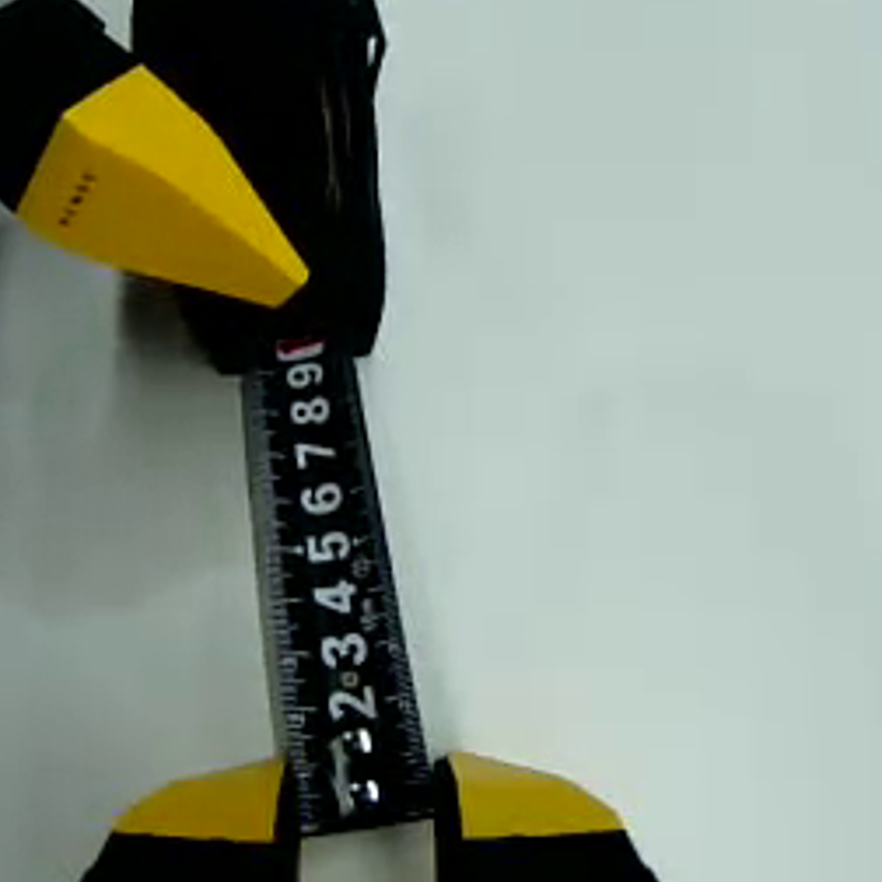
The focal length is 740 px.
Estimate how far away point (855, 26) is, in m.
0.243
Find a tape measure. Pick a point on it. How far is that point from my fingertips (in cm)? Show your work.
Where the fingertips would meet: at (395, 752), depth ≈ 12.5 cm
Tape measure: at (344, 687), depth ≈ 11.9 cm
Ahead = object depth - fingertip depth = 11.9 - 12.5 = -0.6 cm
Right of the fingertips ≈ -0.9 cm
Down from the fingertips ≈ -1.6 cm
Distance = √(ahead² + right² + down²) = √((-0.6)² + (-0.9)² + (-1.6)²) = 1.9 cm
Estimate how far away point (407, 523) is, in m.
0.148
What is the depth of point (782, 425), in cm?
15.4
